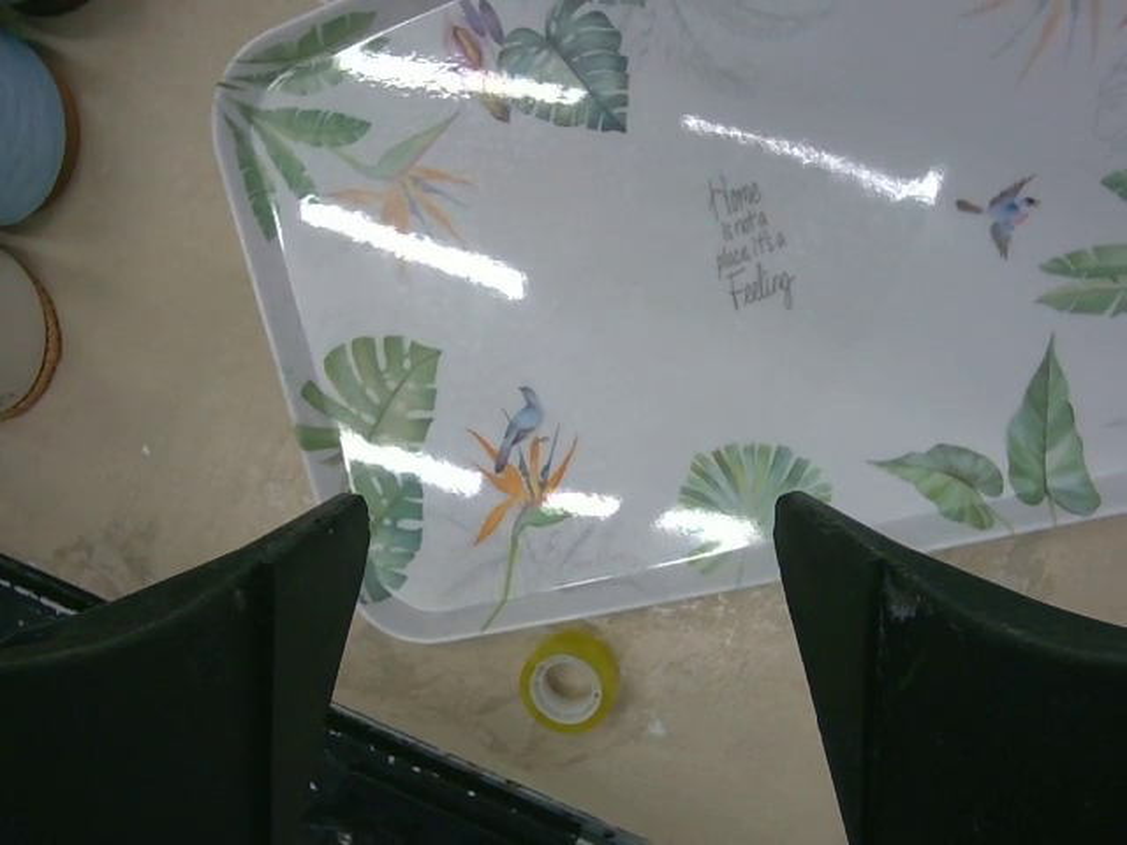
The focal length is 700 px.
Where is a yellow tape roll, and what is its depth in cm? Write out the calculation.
Position in the image: (576, 650)
Opposite edges: (534, 719), (606, 646)
Size in pixels = √((606 − 534)² + (719 − 646)²) = 103 px
Physical size ≈ 5.1 cm
Distance from the camera = focal length × physical size / size in pixels = 700 × 5.1 / 103 = 34.7 cm
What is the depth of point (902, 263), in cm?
29.4
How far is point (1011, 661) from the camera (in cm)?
6.9
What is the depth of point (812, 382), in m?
0.31
